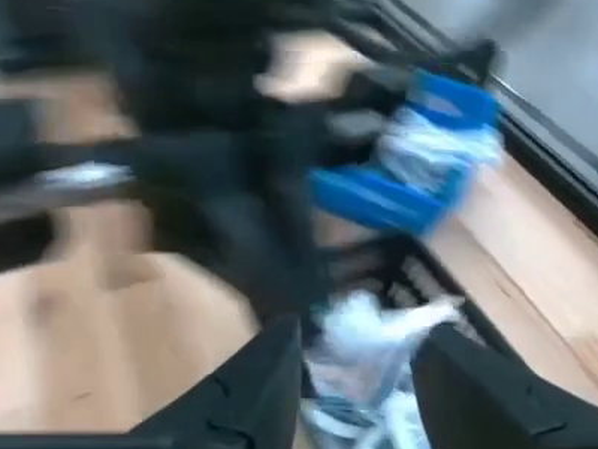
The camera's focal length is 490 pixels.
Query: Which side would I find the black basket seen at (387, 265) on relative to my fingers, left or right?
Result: right
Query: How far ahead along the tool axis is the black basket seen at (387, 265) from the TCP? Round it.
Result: 18 cm
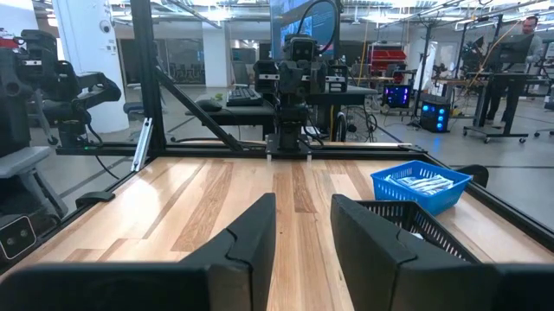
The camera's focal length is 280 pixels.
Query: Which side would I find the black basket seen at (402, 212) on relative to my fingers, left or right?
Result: right
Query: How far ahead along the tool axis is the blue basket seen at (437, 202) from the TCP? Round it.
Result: 30 cm
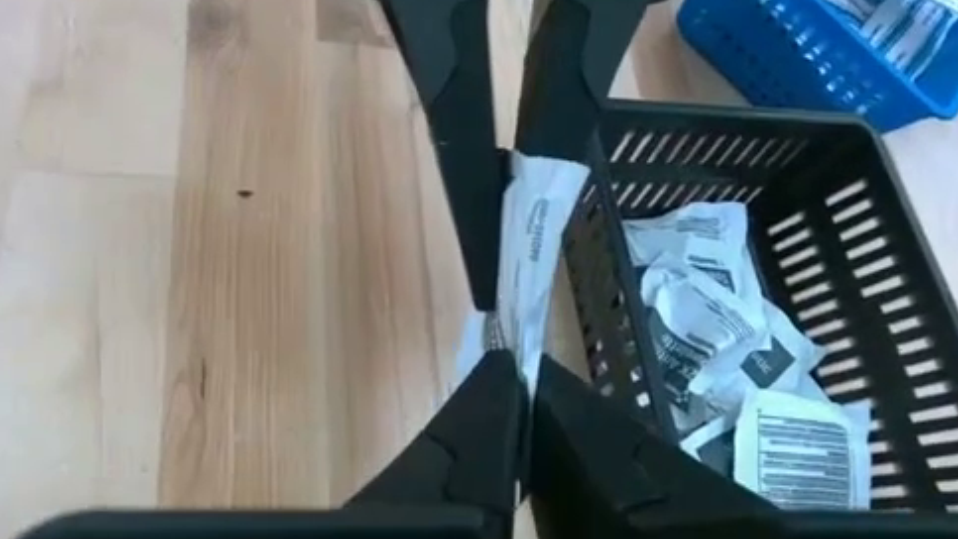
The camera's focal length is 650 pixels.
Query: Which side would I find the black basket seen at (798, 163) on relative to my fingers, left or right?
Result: right
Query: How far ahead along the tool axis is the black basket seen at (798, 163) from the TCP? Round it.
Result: 13 cm
